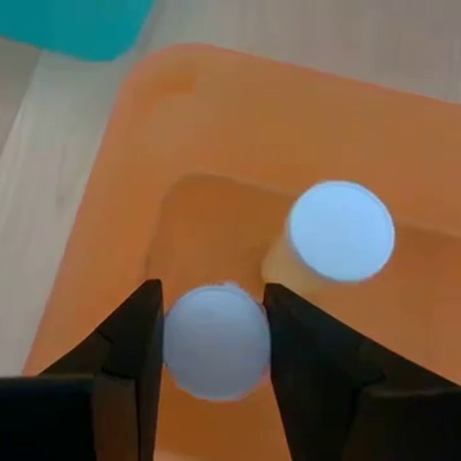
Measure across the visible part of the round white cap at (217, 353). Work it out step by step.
Real span ≈ 2.6 cm
Edge pixels: (217, 286), (217, 400)
Span in the image = 400 - 286 = 114 px
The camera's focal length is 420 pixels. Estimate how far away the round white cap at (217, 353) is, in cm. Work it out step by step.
Distance = focal length × real span / span in the image = 420 × 2.6 / 114 = 9.6 cm
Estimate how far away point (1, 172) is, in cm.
17.7
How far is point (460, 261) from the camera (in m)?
0.167
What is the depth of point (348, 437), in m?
0.067
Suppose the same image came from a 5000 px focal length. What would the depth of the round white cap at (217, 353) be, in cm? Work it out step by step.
Distance = focal length × real span / span in the image = 5000 × 2.6 / 114 = 114.0 cm
